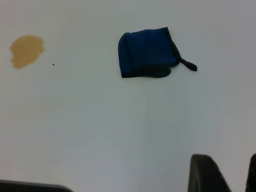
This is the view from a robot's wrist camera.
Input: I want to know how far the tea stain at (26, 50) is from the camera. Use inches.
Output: 24.3
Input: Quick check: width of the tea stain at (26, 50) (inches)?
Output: 3.1
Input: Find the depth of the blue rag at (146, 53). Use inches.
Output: 23.5
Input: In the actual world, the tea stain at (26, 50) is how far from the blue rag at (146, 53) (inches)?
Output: 10.2
